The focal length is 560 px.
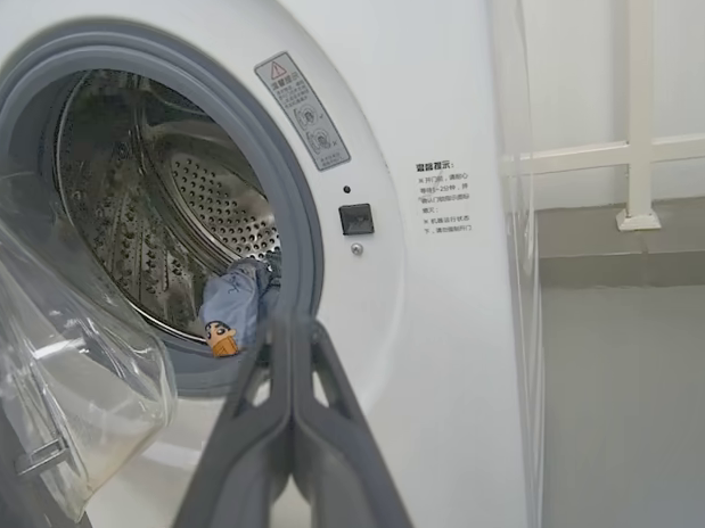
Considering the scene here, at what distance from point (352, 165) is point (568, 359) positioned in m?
0.703

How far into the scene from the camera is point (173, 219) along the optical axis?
77.1 centimetres

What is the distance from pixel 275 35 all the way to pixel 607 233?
0.952 meters

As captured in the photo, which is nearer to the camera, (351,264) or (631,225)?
(351,264)

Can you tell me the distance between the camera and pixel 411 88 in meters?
0.321

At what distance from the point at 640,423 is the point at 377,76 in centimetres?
67.7

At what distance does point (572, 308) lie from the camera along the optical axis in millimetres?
1081

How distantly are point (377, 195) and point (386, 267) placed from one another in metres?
0.053

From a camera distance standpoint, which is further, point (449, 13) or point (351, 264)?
point (351, 264)

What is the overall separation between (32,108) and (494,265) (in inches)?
14.94

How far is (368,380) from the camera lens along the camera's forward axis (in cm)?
43.3

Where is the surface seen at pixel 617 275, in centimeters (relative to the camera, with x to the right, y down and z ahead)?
(47.9, 2.1, 109.1)

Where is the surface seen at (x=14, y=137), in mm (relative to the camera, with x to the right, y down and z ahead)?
(-284, -107, 434)

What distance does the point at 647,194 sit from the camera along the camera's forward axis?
109.5 centimetres

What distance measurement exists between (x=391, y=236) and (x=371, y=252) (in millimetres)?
19

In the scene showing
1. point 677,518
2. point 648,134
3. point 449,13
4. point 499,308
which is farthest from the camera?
point 648,134

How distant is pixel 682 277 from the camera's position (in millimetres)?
1068

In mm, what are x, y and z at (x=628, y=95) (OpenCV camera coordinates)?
(473, -293, 1020)

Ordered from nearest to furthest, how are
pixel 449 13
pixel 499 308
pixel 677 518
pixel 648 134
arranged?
pixel 449 13 → pixel 499 308 → pixel 677 518 → pixel 648 134

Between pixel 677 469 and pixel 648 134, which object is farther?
pixel 648 134

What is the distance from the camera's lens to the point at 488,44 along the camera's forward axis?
0.306 meters

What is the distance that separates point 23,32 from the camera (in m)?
0.384

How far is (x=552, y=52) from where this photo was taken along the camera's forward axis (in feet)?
3.389
